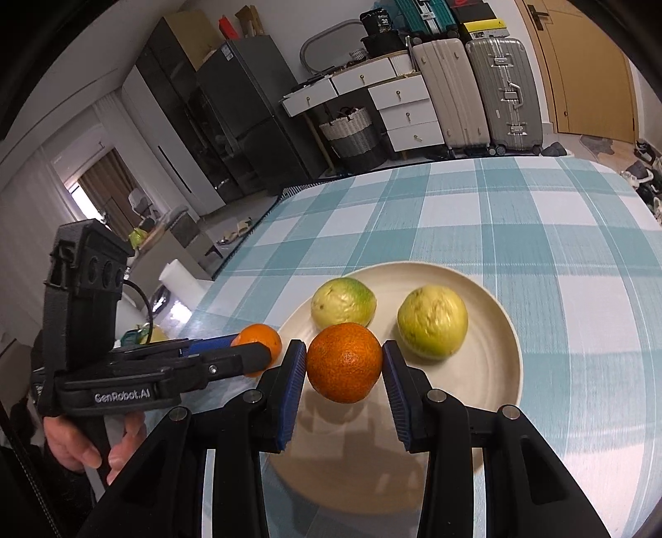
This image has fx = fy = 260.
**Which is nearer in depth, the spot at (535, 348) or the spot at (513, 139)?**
The spot at (535, 348).

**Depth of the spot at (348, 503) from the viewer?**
About 4.5 in.

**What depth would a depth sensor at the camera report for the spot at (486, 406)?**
About 5.3 in.

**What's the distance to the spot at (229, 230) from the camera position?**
About 83.9 in.

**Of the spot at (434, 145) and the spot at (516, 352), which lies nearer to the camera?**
The spot at (516, 352).

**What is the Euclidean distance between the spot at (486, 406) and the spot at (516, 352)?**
About 1.6 in.

